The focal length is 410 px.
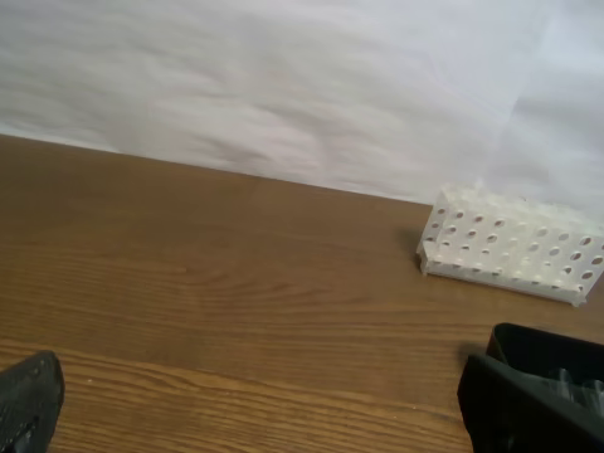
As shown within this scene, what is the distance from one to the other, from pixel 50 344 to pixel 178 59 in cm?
39.6

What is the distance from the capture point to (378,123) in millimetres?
595

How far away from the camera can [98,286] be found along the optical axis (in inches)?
13.95

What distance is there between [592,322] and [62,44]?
71.9cm

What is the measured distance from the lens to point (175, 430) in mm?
256

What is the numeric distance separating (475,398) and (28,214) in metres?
0.48

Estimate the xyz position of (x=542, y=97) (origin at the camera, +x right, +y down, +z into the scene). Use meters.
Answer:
(0.324, -0.175, 0.588)

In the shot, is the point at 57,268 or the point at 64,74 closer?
the point at 57,268

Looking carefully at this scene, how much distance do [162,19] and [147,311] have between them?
378 mm

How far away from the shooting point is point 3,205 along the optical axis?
42.8 cm

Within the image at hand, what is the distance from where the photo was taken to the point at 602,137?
2.017ft

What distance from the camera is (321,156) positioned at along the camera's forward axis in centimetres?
61.5

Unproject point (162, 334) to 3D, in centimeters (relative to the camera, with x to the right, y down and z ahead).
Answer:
(-11.4, 8.8, 32.4)

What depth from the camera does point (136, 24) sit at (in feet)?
1.65

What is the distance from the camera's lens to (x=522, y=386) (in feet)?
0.27

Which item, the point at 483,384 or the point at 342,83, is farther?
the point at 342,83

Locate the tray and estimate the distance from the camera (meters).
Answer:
[594, 361], 0.366 meters

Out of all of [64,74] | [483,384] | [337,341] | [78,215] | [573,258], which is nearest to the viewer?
[483,384]
